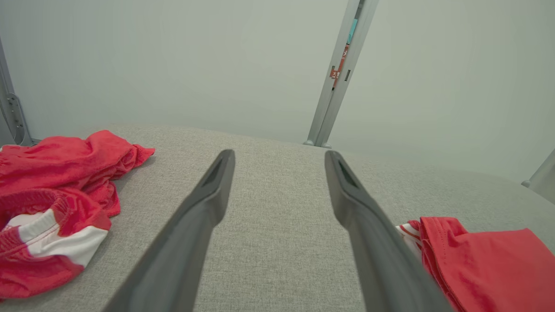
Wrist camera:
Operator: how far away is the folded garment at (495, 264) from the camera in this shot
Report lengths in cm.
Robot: 24.0 cm
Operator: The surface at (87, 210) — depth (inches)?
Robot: 7.8 in
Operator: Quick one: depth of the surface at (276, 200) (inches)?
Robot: 11.9 in
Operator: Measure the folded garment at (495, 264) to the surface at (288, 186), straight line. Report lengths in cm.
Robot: 24.7 cm
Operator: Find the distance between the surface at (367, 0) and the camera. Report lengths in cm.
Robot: 59.2 cm
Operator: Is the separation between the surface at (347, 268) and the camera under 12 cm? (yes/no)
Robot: No
